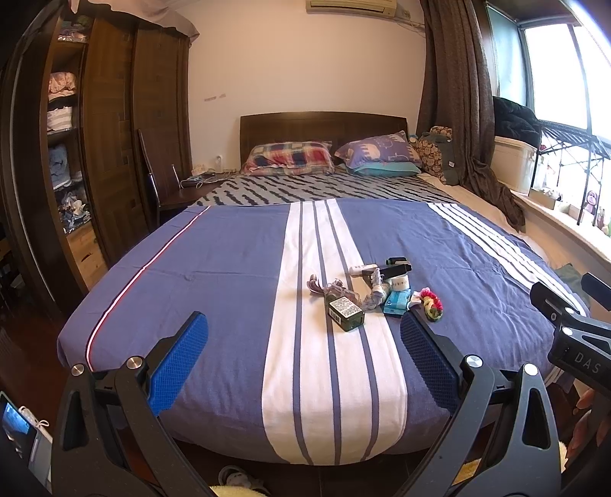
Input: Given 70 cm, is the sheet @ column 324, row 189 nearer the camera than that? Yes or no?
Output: No.
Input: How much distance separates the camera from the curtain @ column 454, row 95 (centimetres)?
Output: Roughly 117.2 cm from the viewpoint.
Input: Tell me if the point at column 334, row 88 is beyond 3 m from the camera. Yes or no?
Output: No.
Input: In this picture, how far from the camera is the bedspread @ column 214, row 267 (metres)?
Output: The camera is 0.556 m from the bedspread @ column 214, row 267.
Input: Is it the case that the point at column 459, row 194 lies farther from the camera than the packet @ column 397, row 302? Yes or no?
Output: Yes.
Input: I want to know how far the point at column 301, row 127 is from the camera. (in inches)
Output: I'd estimate 70.9 in.
